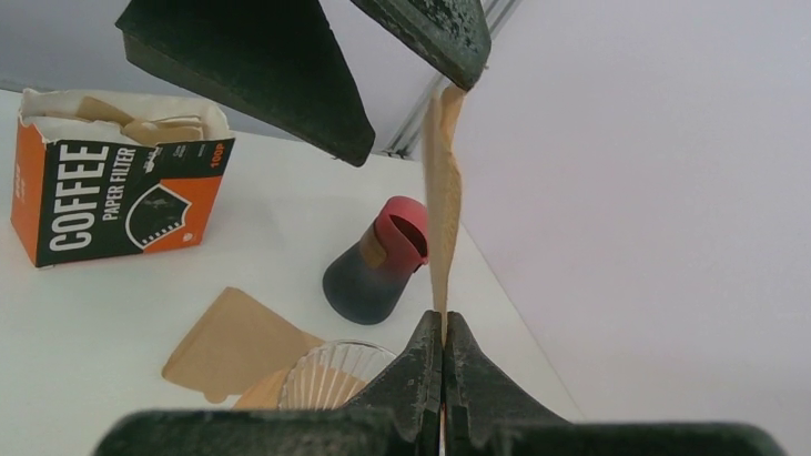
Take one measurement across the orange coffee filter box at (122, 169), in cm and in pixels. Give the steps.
Physical size: about 13.7 cm
Opposite edges: (117, 255), (128, 93)
Size in pixels = sqrt((128 - 117)^2 + (255 - 93)^2) = 162 px
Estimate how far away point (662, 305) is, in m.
0.613
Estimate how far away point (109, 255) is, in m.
0.411
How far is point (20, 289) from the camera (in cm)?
35.7
